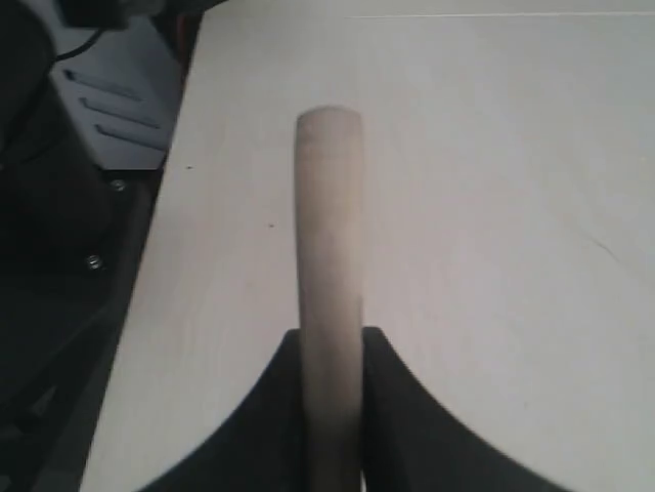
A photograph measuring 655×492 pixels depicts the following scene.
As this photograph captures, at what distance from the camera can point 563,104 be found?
1.652ft

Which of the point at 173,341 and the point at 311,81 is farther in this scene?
the point at 311,81

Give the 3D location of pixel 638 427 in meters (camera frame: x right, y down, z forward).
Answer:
(0.182, 0.118, 0.296)

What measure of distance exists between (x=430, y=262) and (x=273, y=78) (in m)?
0.275

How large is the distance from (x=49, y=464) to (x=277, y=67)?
16.31 inches

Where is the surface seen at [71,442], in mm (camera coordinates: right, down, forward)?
(-147, 125, 294)

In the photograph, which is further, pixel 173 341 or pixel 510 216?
pixel 510 216

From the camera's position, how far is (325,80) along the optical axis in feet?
1.735

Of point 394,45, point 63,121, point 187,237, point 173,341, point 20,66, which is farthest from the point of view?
point 394,45

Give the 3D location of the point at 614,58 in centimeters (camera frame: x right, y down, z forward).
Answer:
(31.6, -18.3, 55.7)

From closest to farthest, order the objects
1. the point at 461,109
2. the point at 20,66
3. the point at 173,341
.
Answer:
the point at 20,66 → the point at 173,341 → the point at 461,109

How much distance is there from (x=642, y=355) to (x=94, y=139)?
120.9 centimetres

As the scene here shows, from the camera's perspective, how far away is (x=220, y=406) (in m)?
0.304

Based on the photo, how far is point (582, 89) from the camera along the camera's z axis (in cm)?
51.9

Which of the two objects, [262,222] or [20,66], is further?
[262,222]

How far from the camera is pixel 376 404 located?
0.086 metres

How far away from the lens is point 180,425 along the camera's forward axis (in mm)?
296

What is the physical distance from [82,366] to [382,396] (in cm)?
28.5

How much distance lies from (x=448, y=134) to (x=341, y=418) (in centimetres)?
41.8

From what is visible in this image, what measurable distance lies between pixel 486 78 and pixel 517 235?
0.706 feet

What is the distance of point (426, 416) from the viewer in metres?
0.080

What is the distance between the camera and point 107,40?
1.057 meters

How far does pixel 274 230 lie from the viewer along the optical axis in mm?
395
